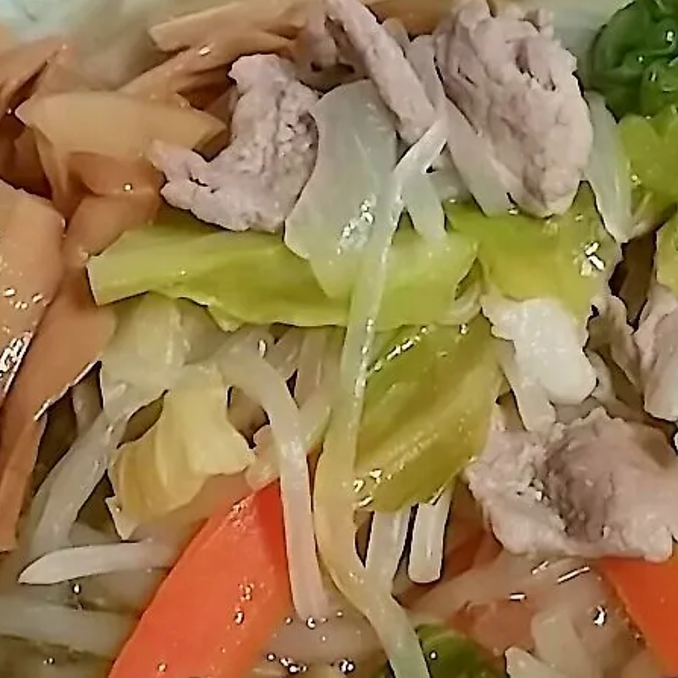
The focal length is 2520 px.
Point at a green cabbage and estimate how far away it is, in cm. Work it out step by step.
Location: (275, 275)
Endpoints: (87, 266), (460, 287)
Size in the image = sqrt((460 - 87)**2 + (287 - 266)**2) = 374 px
True size ~ 4.6 cm
Depth = focal length * true size / size in the image = 2520 * 4.6 / 374 = 31.0 cm
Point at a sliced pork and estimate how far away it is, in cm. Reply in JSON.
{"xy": [593, 492], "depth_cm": 31.0}
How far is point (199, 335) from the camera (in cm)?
31.8
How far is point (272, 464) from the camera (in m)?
0.31
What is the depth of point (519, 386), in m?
0.32
